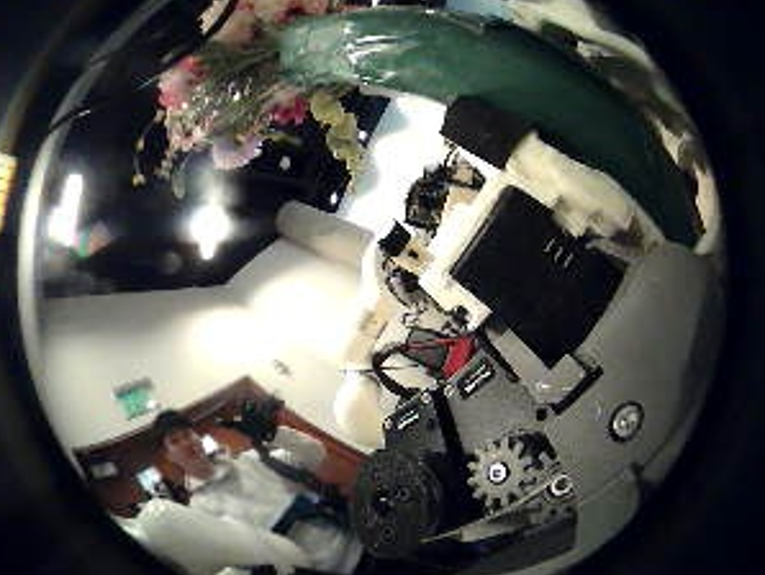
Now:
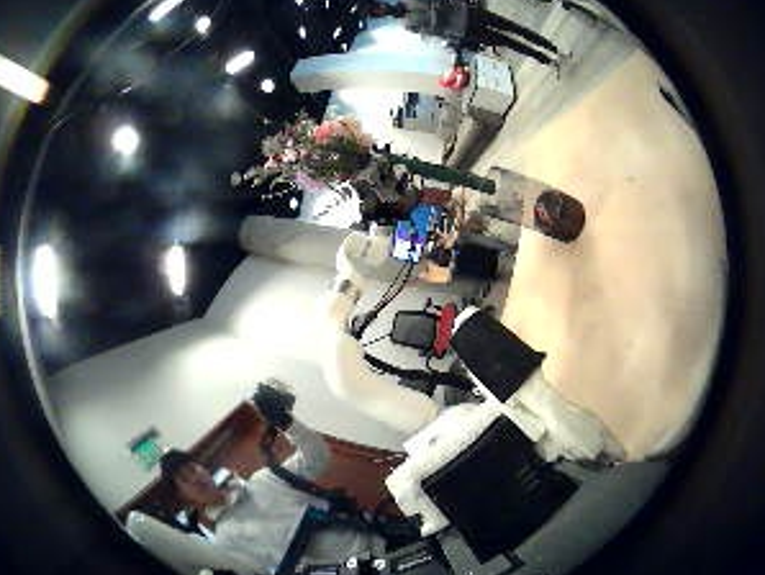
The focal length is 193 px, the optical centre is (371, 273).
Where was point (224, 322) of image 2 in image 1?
[244, 294]
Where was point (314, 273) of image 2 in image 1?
[342, 270]
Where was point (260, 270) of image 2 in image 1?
[290, 255]
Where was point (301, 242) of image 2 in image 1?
[336, 237]
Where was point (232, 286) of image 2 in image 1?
[259, 263]
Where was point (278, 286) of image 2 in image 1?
[304, 273]
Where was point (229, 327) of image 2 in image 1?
[248, 301]
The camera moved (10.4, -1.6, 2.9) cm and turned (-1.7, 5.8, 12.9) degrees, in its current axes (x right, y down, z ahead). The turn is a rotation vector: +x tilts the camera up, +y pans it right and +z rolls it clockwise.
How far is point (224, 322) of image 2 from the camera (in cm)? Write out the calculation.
In image 1: (244, 294)
Lens distortion: too large to triangulate
Depth ≈ 204.7 cm
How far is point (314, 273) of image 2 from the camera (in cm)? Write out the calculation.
In image 1: (342, 270)
Lens distortion: small
Corrected for the turn = (342, 270) rotated by (1.7, -5.8, -12.9) degrees = (321, 273)
Parallax in x = 321 − 314 = 7 px, too small to triangulate
Depth ≈ 280.7 cm
